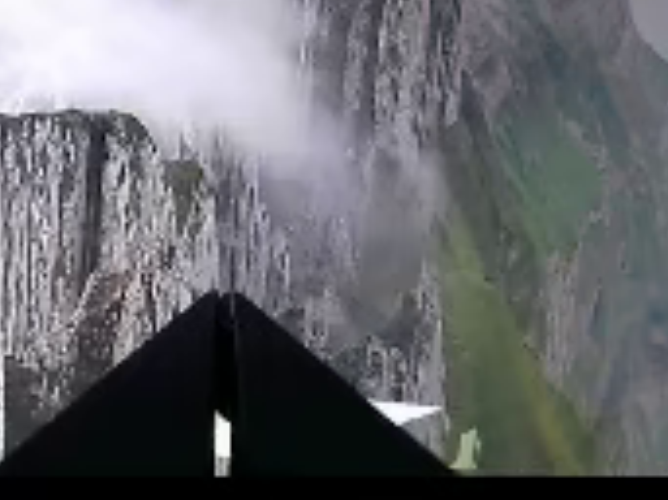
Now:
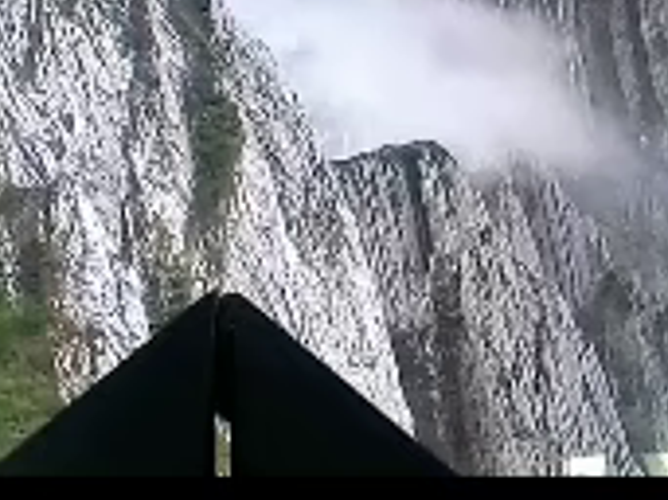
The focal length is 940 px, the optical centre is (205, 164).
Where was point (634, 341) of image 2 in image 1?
hidden
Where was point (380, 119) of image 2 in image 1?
[87, 68]
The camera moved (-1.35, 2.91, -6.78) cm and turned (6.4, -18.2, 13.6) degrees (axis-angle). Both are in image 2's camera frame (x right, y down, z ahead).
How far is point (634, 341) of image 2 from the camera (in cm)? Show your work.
Same point in image 1: hidden, so can't triangulate
Depth ≈ 57.1 cm
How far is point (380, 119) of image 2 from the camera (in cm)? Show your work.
Same point in image 1: (87, 68)
Lens distortion: small
Corrected for the turn = (87, 68) rotated by (-6.4, 18.2, -13.6) degrees = (379, 168)
Shift in y = 168 − 119 = 49 px
Pixels from centre = 168 − 164 = 4 px
Depth = (focal length × move down − pixels from centre × move ahead) ÷ shift = (940 × 2.91 − 4 × (-6.78)) ÷ 49 = (2735.4 − (-27.12)) ÷ 49 = 2762.52 ÷ 49 = 56.4 cm
